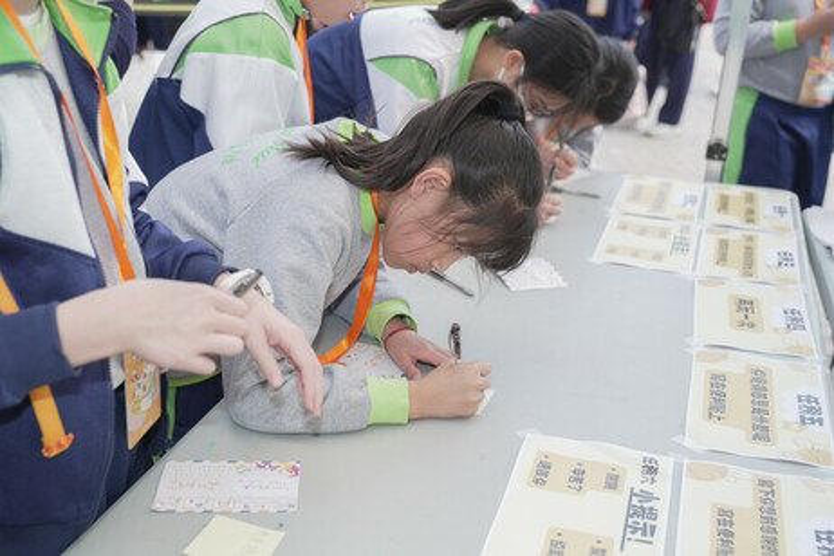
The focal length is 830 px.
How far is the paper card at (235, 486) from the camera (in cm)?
91.9
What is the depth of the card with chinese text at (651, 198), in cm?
195.6
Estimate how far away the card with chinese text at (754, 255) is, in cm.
164.6
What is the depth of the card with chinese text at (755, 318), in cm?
139.0
